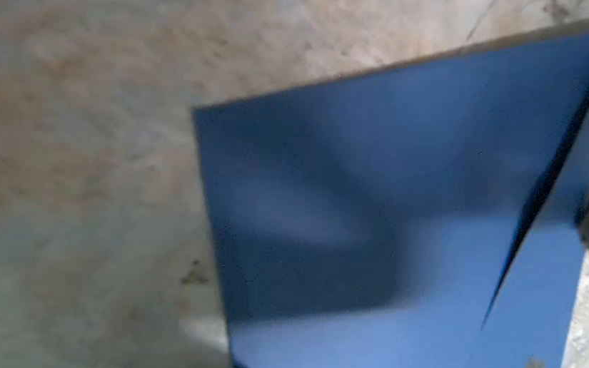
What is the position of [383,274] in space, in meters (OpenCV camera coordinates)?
(0.020, 0.018, 0.106)

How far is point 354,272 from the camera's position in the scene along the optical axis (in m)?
0.102

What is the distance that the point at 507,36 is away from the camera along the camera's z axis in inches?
3.57

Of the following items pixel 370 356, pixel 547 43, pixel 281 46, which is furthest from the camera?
pixel 370 356

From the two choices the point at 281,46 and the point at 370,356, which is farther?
the point at 370,356

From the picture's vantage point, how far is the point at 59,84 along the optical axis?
66mm

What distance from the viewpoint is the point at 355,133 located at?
0.280 feet

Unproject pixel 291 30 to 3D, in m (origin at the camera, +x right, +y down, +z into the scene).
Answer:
(0.000, -0.022, 0.073)

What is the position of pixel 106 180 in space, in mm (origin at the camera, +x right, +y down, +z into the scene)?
(-26, -1, 74)

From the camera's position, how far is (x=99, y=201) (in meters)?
0.075

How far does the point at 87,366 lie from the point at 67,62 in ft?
0.156

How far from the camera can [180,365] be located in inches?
3.73

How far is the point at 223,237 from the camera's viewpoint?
8.6cm

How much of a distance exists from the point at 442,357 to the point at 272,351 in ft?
0.176

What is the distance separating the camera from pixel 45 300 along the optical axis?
0.257ft

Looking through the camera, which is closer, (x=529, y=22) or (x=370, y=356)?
(x=529, y=22)

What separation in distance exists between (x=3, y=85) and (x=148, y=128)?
1.7 centimetres

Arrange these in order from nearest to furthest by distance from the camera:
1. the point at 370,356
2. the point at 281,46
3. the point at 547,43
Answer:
the point at 281,46 < the point at 547,43 < the point at 370,356

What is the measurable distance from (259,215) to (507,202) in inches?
2.53

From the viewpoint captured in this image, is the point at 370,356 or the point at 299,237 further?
the point at 370,356

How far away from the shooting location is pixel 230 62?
7.2cm

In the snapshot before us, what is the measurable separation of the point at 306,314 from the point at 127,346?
0.107 ft
